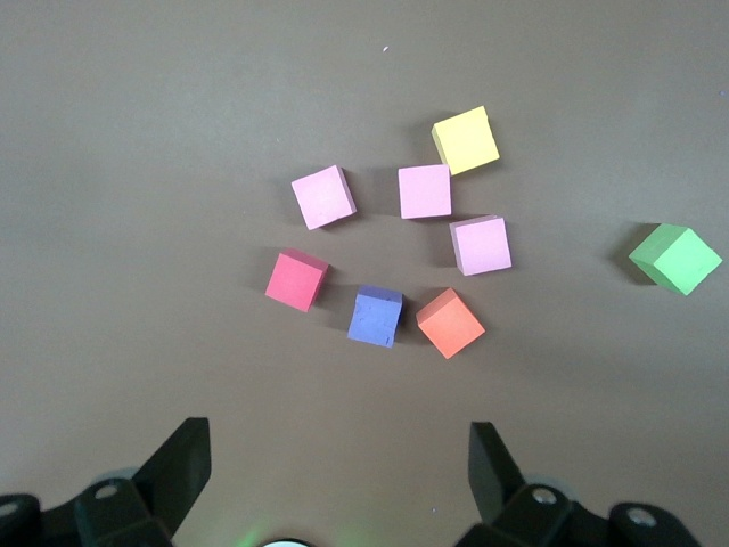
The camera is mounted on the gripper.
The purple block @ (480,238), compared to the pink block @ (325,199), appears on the right side in the image.
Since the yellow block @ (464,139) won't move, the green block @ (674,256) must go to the left in the image to meet it.
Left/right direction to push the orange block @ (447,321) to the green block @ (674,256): right.
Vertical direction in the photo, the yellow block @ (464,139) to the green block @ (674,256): down.
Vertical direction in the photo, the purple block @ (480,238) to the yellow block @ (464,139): up.
